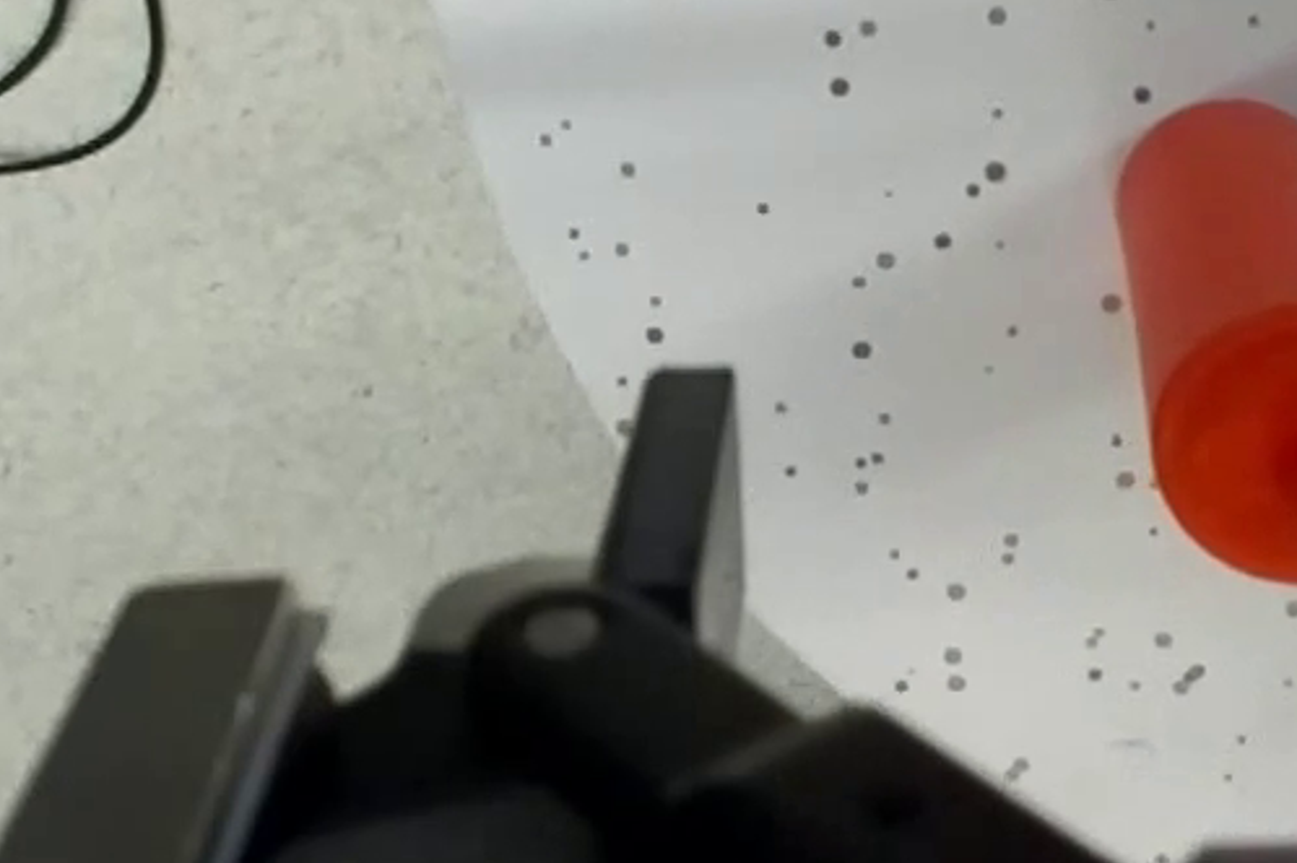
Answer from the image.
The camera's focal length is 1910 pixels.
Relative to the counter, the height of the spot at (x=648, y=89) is 0.0 cm.
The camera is 27.3 cm above the counter.
